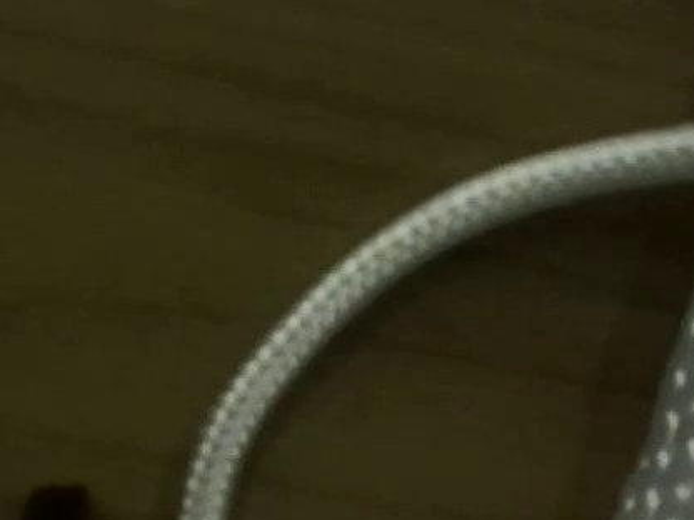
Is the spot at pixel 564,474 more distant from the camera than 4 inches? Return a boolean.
true
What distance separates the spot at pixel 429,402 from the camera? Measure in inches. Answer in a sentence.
The range from the camera to the spot at pixel 429,402 is 6.2 inches.
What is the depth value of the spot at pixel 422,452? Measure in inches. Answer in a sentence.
The z-distance from the camera to the spot at pixel 422,452 is 6.2 inches.
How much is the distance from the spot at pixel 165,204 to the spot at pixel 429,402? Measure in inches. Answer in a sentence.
The spot at pixel 165,204 and the spot at pixel 429,402 are 1.6 inches apart.
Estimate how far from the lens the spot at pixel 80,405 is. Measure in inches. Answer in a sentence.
In this image, the depth of the spot at pixel 80,405 is roughly 5.9 inches.
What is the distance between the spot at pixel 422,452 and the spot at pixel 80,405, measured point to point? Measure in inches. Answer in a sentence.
The vector from the spot at pixel 422,452 to the spot at pixel 80,405 has a length of 1.7 inches.
